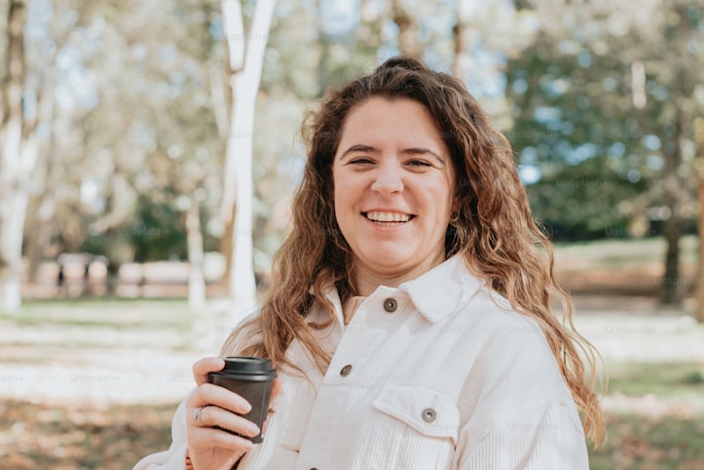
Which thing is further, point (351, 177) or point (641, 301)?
point (641, 301)

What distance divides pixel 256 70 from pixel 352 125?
440 inches

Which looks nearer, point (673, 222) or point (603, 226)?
point (673, 222)

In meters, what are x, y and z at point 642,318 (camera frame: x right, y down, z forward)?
(7.34, 2.10, 21.13)

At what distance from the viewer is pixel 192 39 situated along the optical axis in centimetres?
2417

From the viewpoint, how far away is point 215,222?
28.2 metres

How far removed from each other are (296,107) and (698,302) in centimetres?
1246

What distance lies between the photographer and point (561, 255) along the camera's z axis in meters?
30.3

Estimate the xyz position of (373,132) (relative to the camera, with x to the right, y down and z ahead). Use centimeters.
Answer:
(6, -26, 217)

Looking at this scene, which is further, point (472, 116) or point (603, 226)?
point (603, 226)

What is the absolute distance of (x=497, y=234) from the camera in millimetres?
2314

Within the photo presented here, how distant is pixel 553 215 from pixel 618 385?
18.4 meters

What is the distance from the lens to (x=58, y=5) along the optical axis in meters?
22.5

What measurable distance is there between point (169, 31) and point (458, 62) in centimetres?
1261

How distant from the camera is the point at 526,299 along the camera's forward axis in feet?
7.04

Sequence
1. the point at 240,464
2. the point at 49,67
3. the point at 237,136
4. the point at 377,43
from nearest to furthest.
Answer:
the point at 240,464 → the point at 237,136 → the point at 377,43 → the point at 49,67

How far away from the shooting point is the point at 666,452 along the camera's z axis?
25.4 feet

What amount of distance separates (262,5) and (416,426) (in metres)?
12.0

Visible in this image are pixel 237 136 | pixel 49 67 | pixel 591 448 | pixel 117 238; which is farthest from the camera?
pixel 117 238

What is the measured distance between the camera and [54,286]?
123ft

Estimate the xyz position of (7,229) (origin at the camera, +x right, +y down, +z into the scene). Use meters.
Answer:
(-7.87, -0.12, 19.73)

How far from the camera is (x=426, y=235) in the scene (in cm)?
217

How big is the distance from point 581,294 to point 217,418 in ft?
99.9
